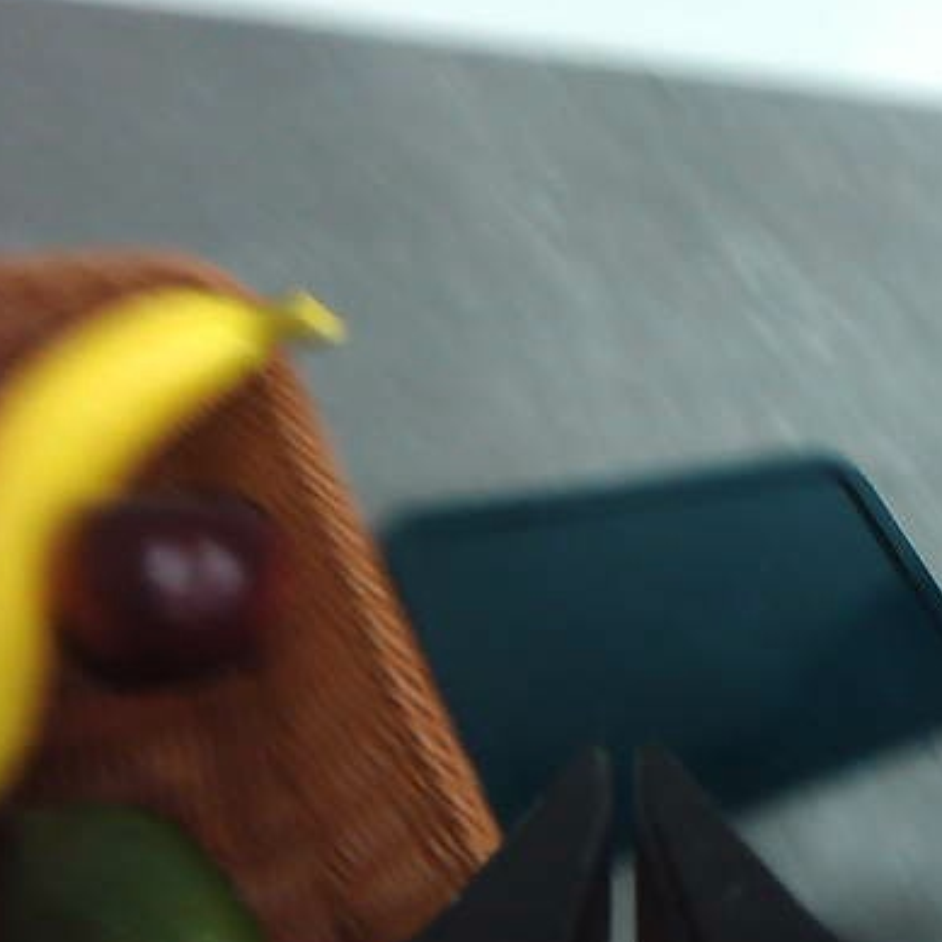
[INFO] the banana at (85, 410) L/R of the jaws: Left
[INFO] remaining stroke from the jaw tips to the banana at (85, 410): 9.4 inches
[INFO] the dark purple round fruit at (165, 592) side-to-side offset relative to the gripper: Left: 5.3 inches
